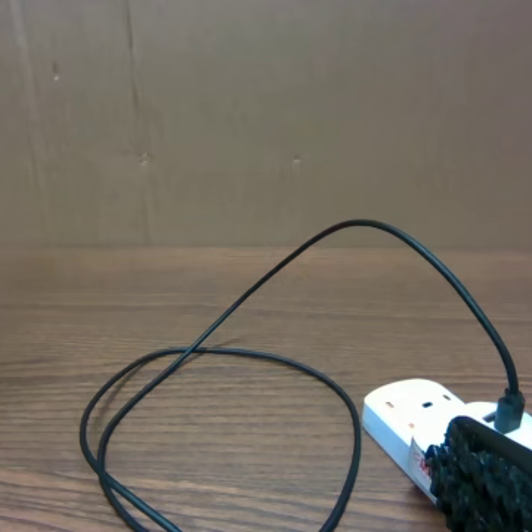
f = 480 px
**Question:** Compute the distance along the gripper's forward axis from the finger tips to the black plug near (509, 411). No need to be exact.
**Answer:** About 13 cm.

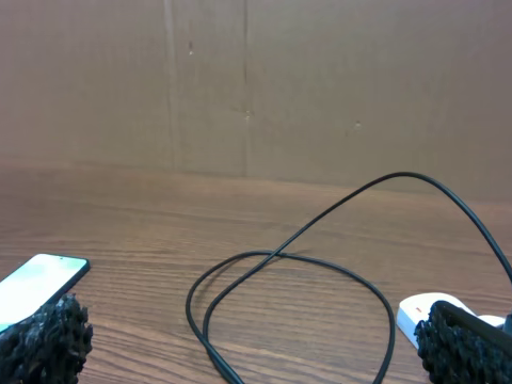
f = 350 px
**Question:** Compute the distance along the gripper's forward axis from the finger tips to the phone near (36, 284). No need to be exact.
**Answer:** About 22 cm.

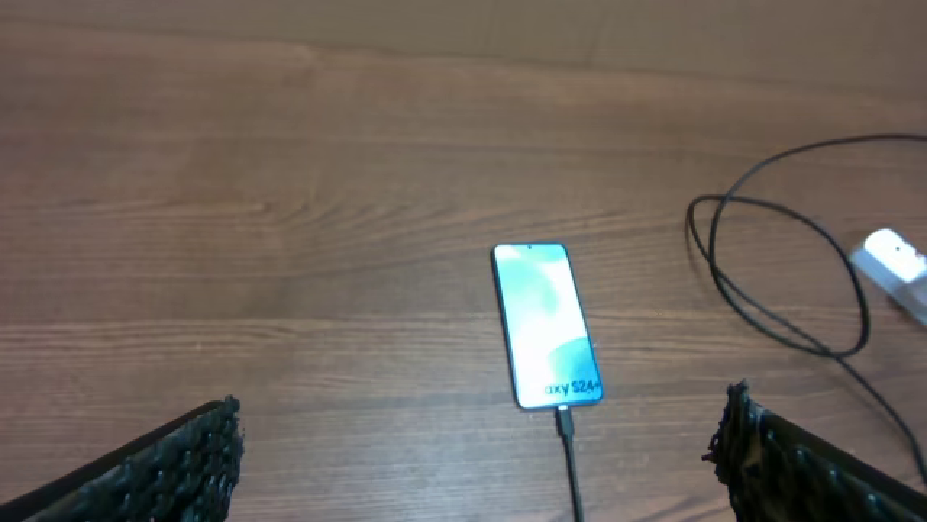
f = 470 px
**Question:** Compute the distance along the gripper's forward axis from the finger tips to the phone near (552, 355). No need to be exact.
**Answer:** About 26 cm.

